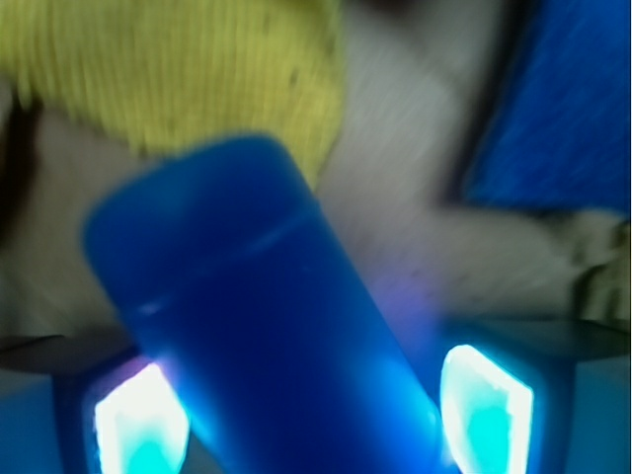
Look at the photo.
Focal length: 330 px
Query: Give the depth of pixel column 464, row 81 relative to the camera.
Result: approximately 6.0 centimetres
Query: Give the depth of pixel column 144, row 304 relative to the camera.
Result: approximately 5.5 centimetres
Query: Give the depth of pixel column 624, row 260 relative to the camera.
Result: approximately 6.5 centimetres
Query: Give the depth of pixel column 590, row 317 relative to the camera.
Result: approximately 6.9 centimetres
Query: Give the depth of pixel column 444, row 230 relative to the camera.
Result: approximately 6.7 centimetres
